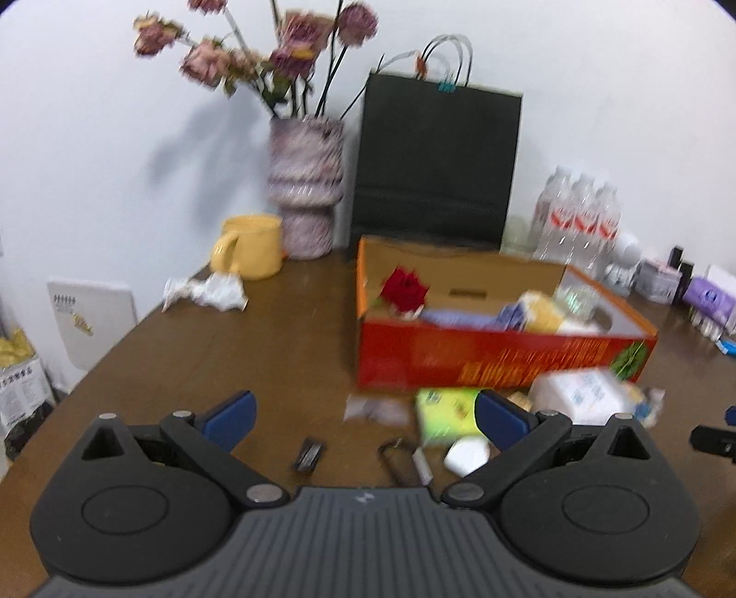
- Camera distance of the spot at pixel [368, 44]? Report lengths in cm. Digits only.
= 50.3
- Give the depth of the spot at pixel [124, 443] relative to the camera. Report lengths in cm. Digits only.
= 6.7
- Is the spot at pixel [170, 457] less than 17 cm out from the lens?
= yes
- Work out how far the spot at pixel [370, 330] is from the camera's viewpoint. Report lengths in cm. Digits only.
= 26.1
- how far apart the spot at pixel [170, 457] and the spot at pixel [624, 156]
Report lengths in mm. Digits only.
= 871
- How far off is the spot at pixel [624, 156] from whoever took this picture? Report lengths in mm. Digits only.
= 547
